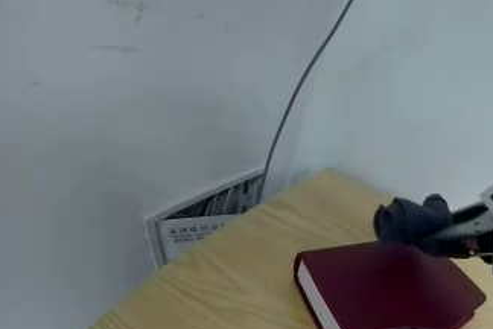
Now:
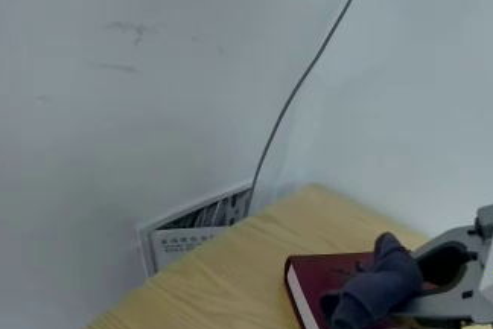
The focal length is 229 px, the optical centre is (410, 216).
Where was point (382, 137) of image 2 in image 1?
[400, 119]
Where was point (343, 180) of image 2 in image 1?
[358, 164]
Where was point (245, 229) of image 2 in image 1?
[257, 216]
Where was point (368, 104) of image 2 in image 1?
[385, 84]
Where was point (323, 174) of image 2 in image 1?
[337, 158]
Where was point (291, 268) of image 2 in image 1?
[301, 264]
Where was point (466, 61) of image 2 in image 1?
[489, 39]
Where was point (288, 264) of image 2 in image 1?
[298, 260]
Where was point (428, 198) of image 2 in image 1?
[447, 184]
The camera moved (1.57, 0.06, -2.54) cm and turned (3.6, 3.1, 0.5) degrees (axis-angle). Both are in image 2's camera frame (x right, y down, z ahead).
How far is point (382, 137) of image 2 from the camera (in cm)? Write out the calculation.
In image 1: (400, 119)
Lens distortion: small
Without the rotation = (400, 119) rotated by (-3.6, -3.1, -0.5) degrees = (387, 135)
Parallax in x = 387 − 382 = 5 px, too small to triangulate
Estimated depth ≈ 57.3 cm
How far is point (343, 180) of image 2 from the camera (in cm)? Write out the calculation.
In image 1: (358, 164)
Lens distortion: small
Without the rotation = (358, 164) rotated by (-3.6, -3.1, -0.5) degrees = (345, 179)
Parallax in x = 345 − 343 = 2 px, too small to triangulate
Estimated depth ≈ 62.3 cm
